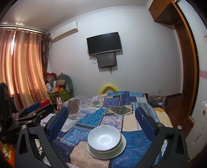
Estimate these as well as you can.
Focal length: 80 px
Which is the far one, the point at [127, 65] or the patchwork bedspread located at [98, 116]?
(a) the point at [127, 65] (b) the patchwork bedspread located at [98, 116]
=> a
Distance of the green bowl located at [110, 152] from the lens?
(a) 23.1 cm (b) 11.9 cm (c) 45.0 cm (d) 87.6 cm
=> a
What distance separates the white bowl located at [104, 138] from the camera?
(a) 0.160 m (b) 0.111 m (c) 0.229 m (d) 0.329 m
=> d
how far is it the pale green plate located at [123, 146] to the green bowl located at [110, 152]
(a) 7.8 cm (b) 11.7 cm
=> a
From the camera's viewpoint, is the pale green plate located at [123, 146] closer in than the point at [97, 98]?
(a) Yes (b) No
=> a
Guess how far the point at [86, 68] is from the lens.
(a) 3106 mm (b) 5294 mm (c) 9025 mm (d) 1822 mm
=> d
